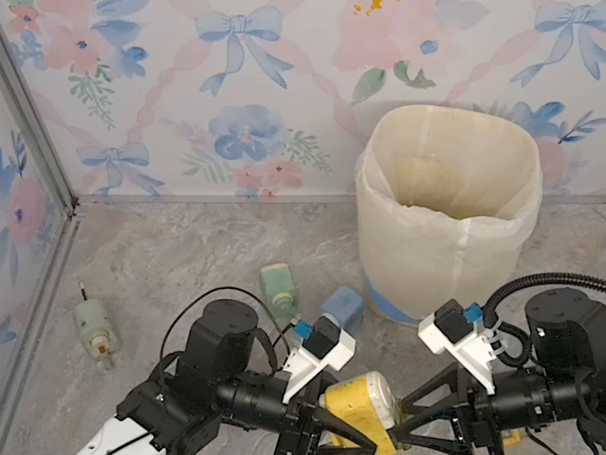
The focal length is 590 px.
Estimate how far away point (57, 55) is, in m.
1.010
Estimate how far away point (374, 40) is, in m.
0.996
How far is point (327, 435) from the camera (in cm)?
60.5
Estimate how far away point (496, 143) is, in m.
0.937
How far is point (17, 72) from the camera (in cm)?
101.9
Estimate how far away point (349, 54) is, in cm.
101.5
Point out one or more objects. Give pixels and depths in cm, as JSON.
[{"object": "pale green pencil sharpener", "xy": [97, 332], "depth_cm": 94.3}]
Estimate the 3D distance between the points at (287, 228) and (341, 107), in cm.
26.0
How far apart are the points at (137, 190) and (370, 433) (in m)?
0.835
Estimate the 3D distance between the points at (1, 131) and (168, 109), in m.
0.296
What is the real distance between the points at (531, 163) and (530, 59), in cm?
25.7
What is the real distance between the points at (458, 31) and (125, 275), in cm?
73.0
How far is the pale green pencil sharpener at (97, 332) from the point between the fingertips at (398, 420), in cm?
53.9
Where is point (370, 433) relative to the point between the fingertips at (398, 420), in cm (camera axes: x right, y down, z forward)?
-3.2, 0.9, -1.6
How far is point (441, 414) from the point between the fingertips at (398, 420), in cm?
6.8
